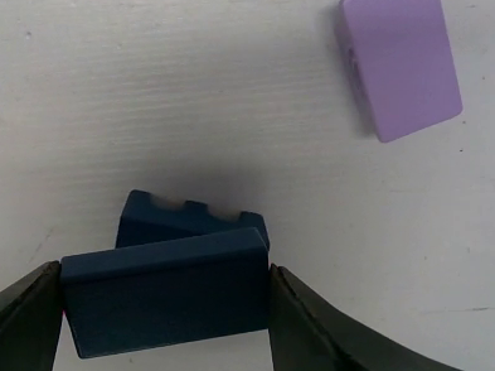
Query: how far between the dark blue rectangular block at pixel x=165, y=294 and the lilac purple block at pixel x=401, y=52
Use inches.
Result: Around 4.4 inches
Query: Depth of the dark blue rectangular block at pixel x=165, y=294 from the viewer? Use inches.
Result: Around 5.6 inches
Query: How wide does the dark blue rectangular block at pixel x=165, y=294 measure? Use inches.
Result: Around 1.2 inches
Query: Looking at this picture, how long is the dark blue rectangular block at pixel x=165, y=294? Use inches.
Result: Around 2.3 inches
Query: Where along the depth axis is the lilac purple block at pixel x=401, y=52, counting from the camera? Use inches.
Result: Around 6.5 inches
